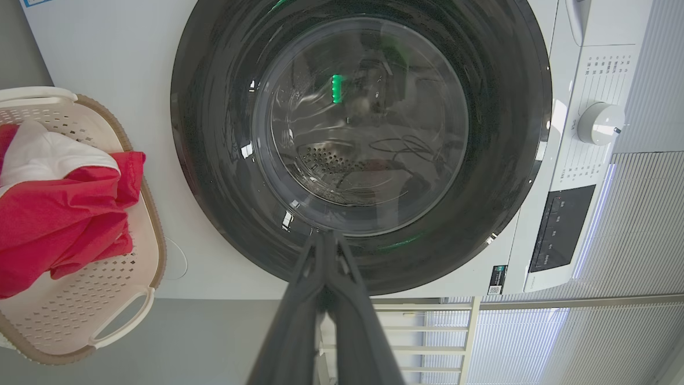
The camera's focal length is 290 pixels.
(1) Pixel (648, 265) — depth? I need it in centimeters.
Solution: 114.6
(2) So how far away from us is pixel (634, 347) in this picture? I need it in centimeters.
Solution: 131.0
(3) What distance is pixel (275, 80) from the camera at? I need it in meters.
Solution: 0.363
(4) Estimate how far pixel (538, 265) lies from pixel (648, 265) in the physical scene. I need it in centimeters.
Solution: 119.2
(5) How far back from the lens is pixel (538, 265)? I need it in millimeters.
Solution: 458
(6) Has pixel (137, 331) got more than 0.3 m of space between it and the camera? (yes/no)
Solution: yes
